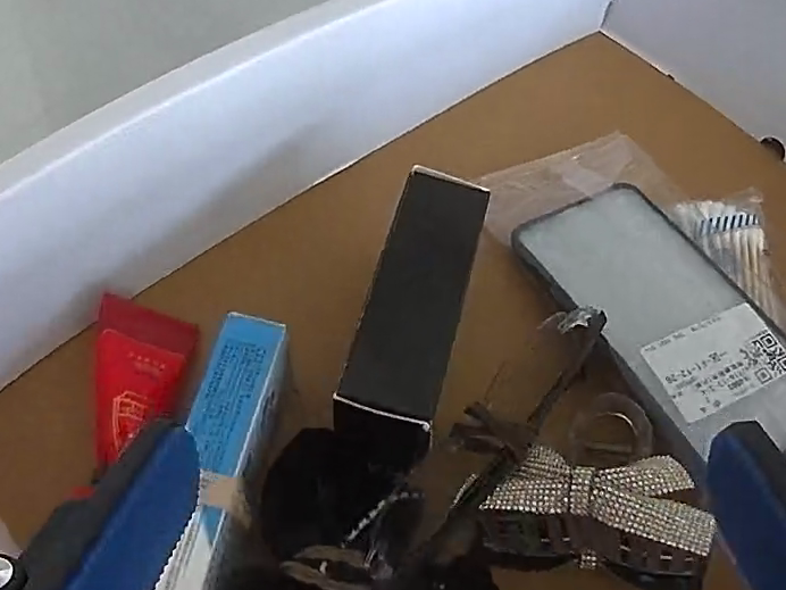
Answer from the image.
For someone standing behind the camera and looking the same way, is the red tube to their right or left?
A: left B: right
A
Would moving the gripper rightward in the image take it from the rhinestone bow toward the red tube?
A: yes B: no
B
